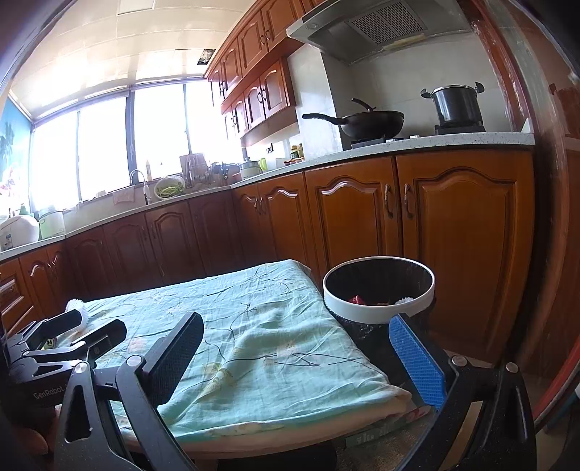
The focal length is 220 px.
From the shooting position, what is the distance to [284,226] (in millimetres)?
1260

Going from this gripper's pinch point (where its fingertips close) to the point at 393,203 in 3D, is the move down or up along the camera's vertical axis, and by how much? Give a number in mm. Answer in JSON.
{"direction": "up", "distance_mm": 189}

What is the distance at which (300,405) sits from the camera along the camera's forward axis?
18.6 cm

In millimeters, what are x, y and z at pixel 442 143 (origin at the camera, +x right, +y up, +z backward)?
(406, 289, -461)

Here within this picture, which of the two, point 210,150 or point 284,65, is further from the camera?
point 210,150

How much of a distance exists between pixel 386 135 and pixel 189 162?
1.710 metres

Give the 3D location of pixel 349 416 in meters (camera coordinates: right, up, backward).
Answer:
(0.052, -0.155, -0.160)

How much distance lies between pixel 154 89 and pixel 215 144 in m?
1.099

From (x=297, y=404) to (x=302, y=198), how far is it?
0.964 m

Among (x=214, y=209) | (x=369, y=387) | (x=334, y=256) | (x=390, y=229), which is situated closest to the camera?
(x=369, y=387)

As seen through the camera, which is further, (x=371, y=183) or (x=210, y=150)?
(x=210, y=150)

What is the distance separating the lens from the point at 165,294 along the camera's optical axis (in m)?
0.533

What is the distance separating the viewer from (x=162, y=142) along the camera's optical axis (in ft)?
6.188

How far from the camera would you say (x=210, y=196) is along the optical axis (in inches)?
64.04

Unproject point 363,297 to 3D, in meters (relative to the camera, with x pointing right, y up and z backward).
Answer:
(0.155, -0.108, -0.474)

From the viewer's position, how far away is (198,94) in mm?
1992

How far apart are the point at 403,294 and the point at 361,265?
0.115m

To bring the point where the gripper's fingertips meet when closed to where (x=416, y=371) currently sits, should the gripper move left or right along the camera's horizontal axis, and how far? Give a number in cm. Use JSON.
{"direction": "right", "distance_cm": 5.1}

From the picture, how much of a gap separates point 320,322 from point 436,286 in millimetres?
547

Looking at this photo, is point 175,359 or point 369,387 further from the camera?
point 369,387

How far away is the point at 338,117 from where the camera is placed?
42.79 inches

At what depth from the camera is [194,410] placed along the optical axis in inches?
6.96

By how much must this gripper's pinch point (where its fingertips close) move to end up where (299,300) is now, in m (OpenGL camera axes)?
(0.009, -0.057, -0.272)

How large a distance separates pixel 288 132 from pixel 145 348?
197.2 cm

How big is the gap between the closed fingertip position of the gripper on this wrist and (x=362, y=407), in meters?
0.133

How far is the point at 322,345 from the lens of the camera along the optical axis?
27.7 centimetres

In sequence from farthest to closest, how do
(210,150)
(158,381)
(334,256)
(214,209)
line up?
(210,150) → (214,209) → (334,256) → (158,381)
